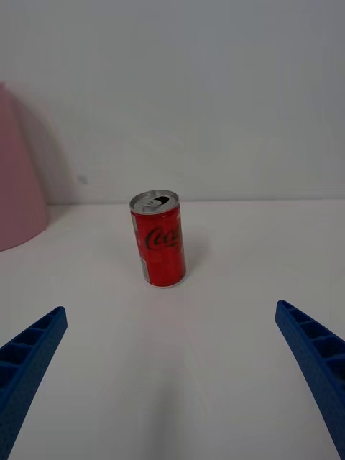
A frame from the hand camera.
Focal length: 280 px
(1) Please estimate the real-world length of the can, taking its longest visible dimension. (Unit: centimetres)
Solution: ~11.3 centimeters.
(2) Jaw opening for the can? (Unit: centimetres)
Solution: ~5.0 centimeters.
